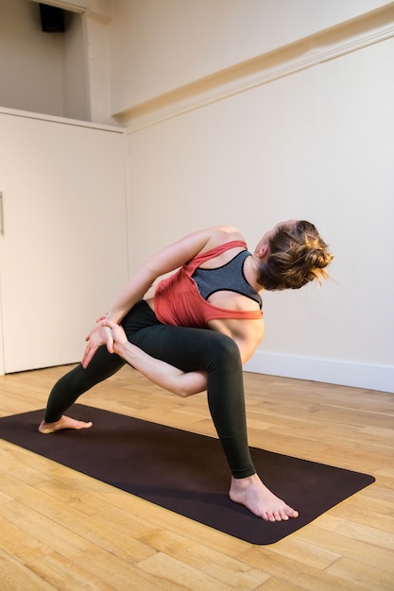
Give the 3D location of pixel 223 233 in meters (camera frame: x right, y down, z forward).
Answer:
(0.09, -0.20, 1.84)

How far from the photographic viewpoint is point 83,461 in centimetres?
203

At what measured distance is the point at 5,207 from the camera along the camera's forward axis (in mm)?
3939

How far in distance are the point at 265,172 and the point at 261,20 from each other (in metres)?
0.91

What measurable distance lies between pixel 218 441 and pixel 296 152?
1937mm

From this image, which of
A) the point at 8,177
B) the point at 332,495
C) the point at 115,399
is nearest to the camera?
the point at 332,495

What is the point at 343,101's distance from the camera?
3.17 m

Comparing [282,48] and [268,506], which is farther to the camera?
[282,48]

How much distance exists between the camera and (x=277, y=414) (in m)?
2.62

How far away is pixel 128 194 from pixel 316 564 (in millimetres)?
3709

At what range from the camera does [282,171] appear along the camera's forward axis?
349cm

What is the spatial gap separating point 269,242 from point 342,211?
65.9 inches

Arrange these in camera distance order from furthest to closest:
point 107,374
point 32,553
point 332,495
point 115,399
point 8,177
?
point 8,177, point 115,399, point 107,374, point 332,495, point 32,553

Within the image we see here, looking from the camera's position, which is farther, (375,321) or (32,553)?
(375,321)

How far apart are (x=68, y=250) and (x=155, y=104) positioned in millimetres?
1296

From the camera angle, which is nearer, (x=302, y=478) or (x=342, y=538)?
(x=342, y=538)

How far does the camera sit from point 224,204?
3.86 m

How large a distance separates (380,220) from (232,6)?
5.72 feet

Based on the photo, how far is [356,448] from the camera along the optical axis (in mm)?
2104

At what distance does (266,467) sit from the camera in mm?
1905

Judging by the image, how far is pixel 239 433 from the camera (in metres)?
1.59

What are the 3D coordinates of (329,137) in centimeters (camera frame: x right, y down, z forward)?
(75, -90, 324)

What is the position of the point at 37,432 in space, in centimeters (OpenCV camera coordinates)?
(-67, 58, 238)
